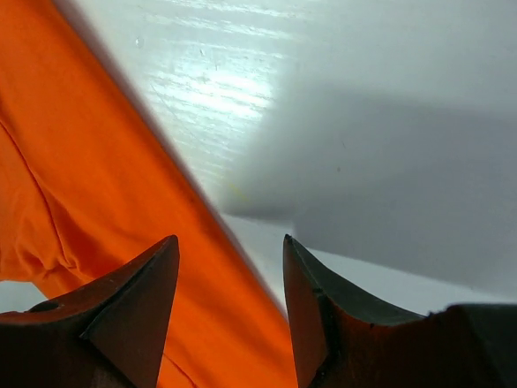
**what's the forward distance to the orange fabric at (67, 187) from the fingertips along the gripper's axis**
4.4 cm

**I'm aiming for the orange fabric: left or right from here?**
left

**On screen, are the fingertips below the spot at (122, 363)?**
no

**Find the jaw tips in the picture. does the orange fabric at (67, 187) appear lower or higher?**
higher

